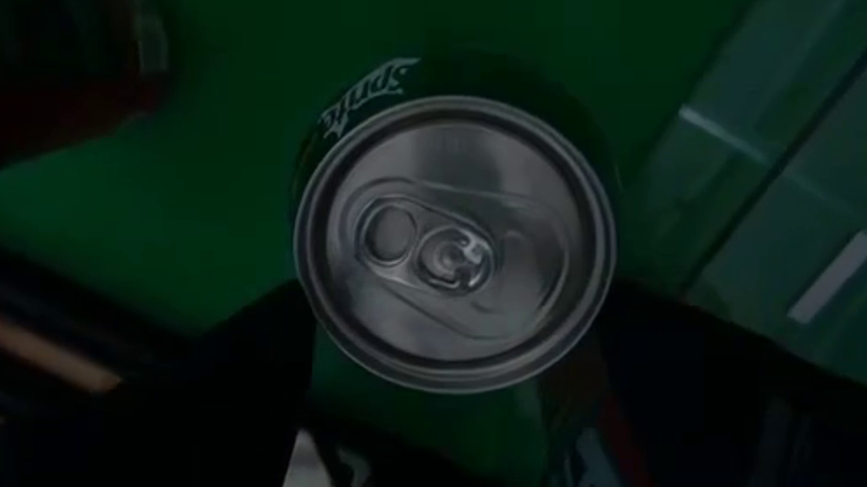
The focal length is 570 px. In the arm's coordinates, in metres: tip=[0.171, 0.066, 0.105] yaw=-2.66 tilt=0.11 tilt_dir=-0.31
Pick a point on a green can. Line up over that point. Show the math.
Green can: pixel (456, 233)
Spot straight below the gripper: (452, 304)
Error right in the picture ≈ -0.001 m
Error up in the picture ≈ 0.016 m
Picture right, in the arm's axes = (cos(yaw), sin(yaw)) = (cos(-2.66), sin(-2.66)) = (-0.886, -0.463)
Picture up, in the arm's axes = (-sin(yaw), cos(yaw)) = (0.463, -0.886)
Move = error right × picture right + error up × picture up = -0.001 × (-0.886, -0.463) + 0.016 × (0.463, -0.886) = (0.008, -0.014) m
New position = tip + move = (0.171, 0.066) + (0.008, -0.014) = (0.179, 0.052) m
Distance to move = √(0.008² + (-0.014)²) = 0.016 m
Lined up to begin with (within 0.02 m)? 0.016 < 0.02, so yes
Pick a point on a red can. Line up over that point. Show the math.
Red can: pixel (2, 42)
Spot straight below the gripper: (452, 304)
Error right in the picture ≈ -0.107 m
Error up in the picture ≈ 0.050 m
Picture right, in the arm's axes = (cos(yaw), sin(yaw)) = (cos(-2.66), sin(-2.66)) = (-0.886, -0.463)
Picture up, in the arm's axes = (-sin(yaw), cos(yaw)) = (0.463, -0.886)
Move = error right × picture right + error up × picture up = -0.107 × (-0.886, -0.463) + 0.050 × (0.463, -0.886) = (0.118, 0.005) m
New position = tip + move = (0.171, 0.066) + (0.118, 0.005) = (0.289, 0.071) m
Distance to move = √(0.118² + 0.005²) = 0.118 m
Lined up to begin with (within 0.02 m)? 0.118 ≥ 0.02, so no
